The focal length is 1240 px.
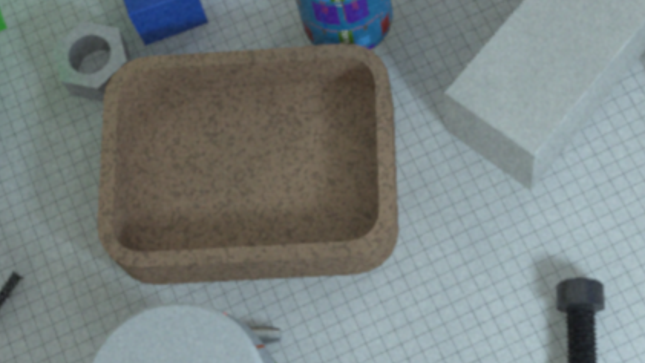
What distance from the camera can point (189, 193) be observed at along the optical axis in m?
0.69

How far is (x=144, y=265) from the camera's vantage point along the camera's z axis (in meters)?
0.65

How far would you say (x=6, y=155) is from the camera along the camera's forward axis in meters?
0.71

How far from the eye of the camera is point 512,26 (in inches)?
25.50

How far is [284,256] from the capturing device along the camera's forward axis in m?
0.64

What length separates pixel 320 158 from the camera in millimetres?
688

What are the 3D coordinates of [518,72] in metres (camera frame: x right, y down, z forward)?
(0.101, -0.056, 0.638)

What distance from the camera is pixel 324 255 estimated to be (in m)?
0.64

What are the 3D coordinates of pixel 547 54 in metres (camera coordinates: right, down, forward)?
(0.117, -0.066, 0.640)

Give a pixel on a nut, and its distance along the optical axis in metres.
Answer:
[80,49], 0.722 metres

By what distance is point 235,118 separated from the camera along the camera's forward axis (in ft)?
2.31
